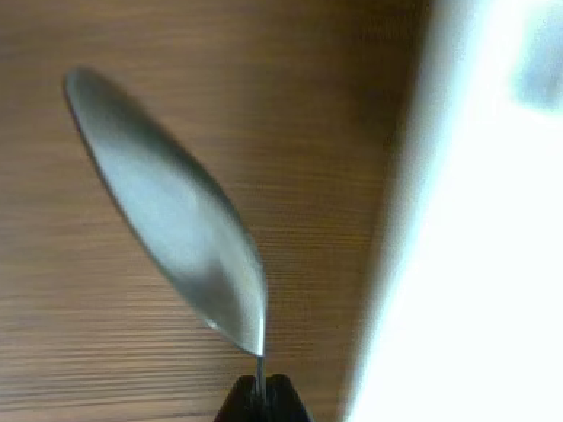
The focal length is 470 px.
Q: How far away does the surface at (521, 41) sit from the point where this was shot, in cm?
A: approx. 15.3 centimetres
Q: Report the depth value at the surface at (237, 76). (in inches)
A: approx. 5.4 inches
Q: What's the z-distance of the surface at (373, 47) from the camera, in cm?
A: approx. 14.6 centimetres
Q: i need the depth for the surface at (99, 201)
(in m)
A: approx. 0.136 metres
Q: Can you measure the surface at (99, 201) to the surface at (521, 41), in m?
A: approx. 0.139 metres
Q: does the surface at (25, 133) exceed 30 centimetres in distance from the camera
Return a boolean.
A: false
